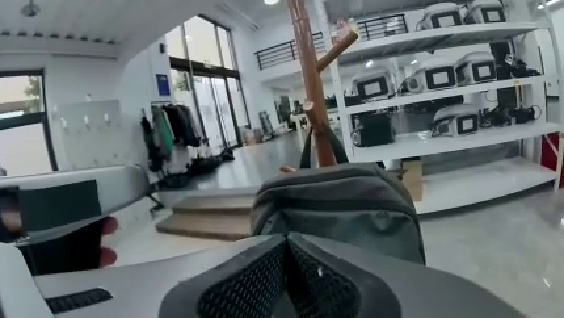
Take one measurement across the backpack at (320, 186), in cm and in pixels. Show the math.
True span: about 20.8 cm
Edges: (271, 178), (412, 203)
Apparent span = sqrt((412 - 271)^2 + (203 - 178)^2) = 143 px
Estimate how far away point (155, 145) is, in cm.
297.7
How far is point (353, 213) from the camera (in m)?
0.250
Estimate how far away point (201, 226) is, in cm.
194.2
